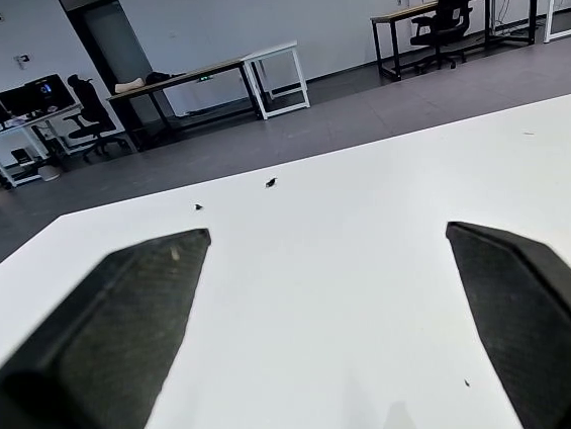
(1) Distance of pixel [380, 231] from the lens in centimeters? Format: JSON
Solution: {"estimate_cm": 26.9}
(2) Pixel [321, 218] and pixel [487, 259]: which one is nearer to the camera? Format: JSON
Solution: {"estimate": "pixel [487, 259]"}
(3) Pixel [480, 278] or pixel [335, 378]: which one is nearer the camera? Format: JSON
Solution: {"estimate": "pixel [480, 278]"}
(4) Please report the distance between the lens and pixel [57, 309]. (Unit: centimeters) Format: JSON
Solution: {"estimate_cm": 5.6}
